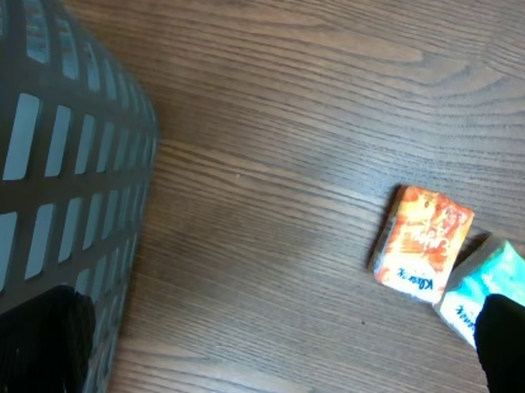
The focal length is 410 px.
the orange pack at pixel (x=426, y=228) separation from fingertips (mm)	235
sideways and up-down fingertip shift to the black slotted basket at pixel (x=18, y=124) (mm; use signs: + is right and down)	(-76, -31)
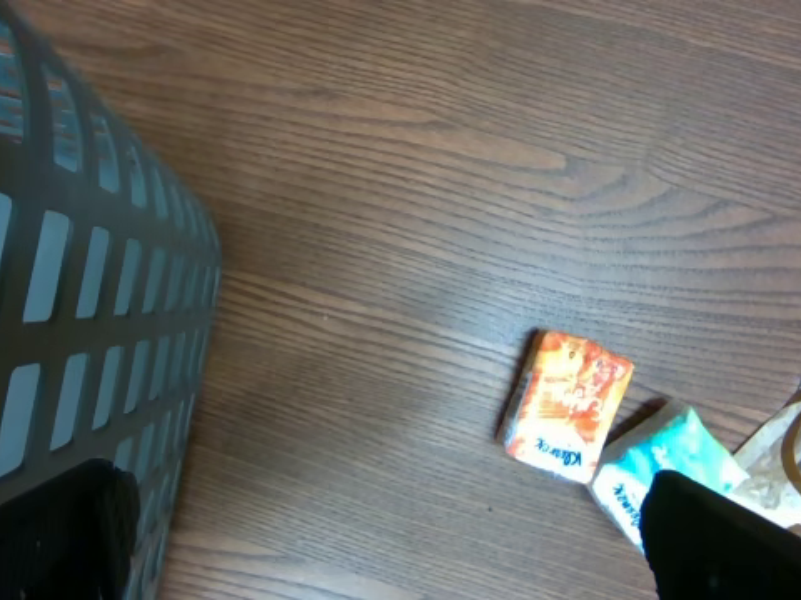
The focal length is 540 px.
the orange pack at pixel (x=576, y=375) separation from fingertips (mm)	237
sideways and up-down fingertip shift to the black slotted basket at pixel (x=27, y=339) (mm; positive means right and down)	(-82, -9)
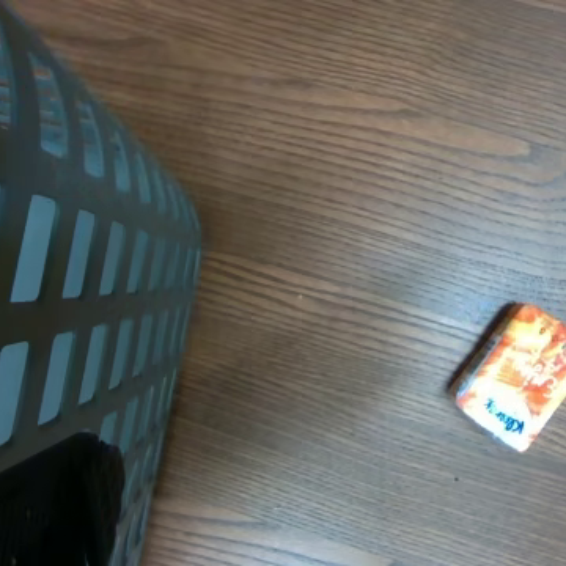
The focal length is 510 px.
the orange pack at pixel (x=532, y=360) separation from fingertips (mm)	234
sideways and up-down fingertip shift to the black slotted basket at pixel (x=25, y=244) (mm; positive means right and down)	(-75, -29)
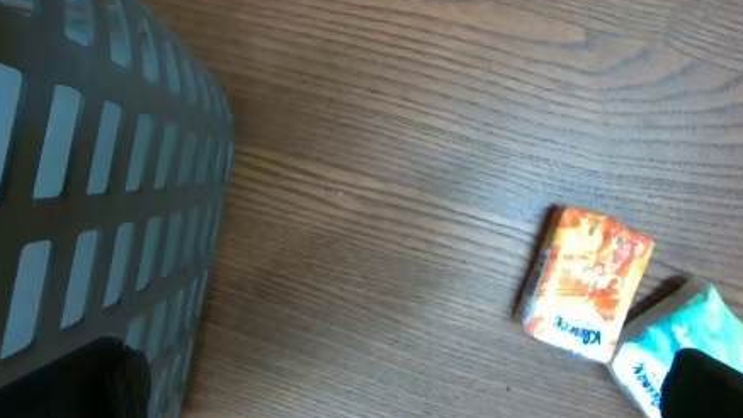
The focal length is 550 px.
the black slotted basket at pixel (x=55, y=36) separation from fingertips (mm)	98
